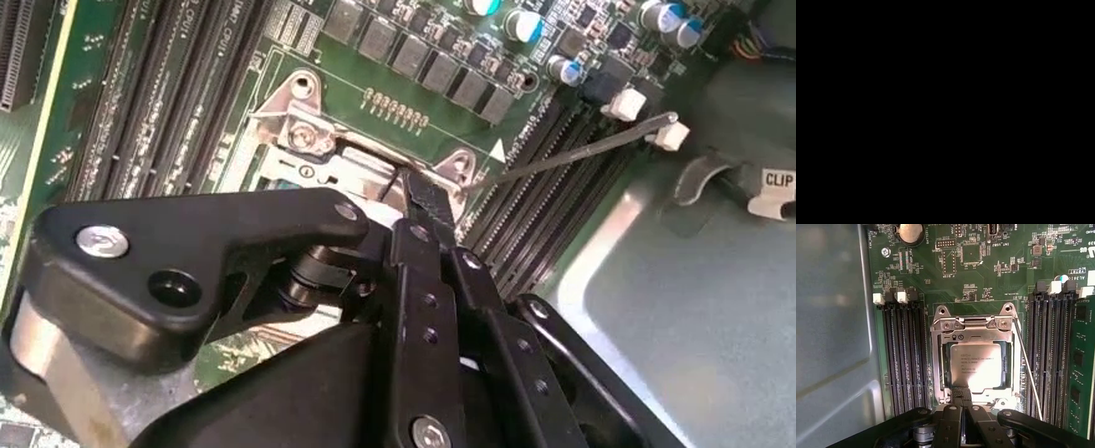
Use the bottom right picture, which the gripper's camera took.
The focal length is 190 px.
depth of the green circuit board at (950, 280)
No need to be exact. Approx. 0.16 m.
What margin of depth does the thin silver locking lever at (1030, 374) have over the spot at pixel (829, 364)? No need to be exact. Approx. 0.04 m.
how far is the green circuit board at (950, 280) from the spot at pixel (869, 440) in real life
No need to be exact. Approx. 0.13 m.
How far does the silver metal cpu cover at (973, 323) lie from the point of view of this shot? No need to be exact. Approx. 0.15 m.
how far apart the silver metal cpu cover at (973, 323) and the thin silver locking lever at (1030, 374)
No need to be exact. Approx. 0.07 m.
